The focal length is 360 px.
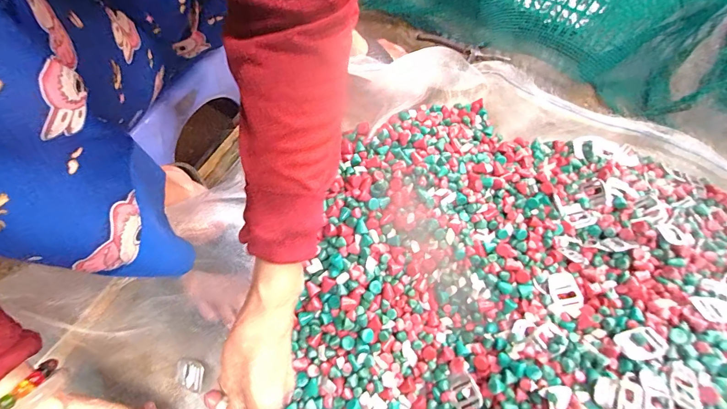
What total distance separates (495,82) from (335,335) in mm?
429

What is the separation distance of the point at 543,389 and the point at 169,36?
49.4cm

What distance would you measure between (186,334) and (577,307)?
41.8 centimetres

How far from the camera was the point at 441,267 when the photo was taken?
16.53 inches

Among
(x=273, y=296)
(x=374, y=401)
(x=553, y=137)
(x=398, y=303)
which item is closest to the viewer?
(x=273, y=296)

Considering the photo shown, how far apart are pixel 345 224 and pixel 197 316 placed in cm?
18.6

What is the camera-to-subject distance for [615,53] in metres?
0.550

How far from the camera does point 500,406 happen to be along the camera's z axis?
0.353 metres

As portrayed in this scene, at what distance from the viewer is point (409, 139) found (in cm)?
45.8

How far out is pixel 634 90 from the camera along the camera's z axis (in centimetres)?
59.7

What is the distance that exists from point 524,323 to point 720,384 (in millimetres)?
166

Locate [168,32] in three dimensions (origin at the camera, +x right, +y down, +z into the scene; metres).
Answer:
(-0.188, -0.166, 0.346)

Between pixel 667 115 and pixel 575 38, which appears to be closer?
pixel 667 115

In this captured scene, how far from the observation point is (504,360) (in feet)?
1.215

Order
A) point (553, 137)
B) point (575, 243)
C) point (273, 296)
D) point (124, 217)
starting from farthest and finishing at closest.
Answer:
point (553, 137) > point (575, 243) > point (273, 296) > point (124, 217)

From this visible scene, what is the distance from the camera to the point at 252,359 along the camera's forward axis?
272 millimetres

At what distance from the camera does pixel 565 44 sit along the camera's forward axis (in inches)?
24.10

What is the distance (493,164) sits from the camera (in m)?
0.468

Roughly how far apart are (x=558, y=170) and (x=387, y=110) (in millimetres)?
253

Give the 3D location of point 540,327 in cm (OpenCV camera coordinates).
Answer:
(18.2, 12.7, 37.0)

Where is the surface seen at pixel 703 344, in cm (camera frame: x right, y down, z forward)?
(32.7, 13.5, 34.5)

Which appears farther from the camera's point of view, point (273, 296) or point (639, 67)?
point (639, 67)

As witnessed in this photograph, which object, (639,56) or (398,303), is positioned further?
(639,56)
